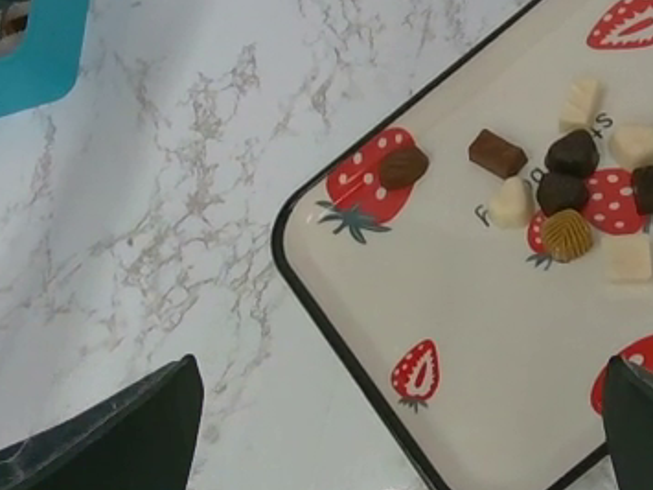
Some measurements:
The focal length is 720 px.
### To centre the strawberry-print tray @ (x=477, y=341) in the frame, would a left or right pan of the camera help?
Right.

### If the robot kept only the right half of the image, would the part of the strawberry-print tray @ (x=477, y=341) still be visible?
Yes.

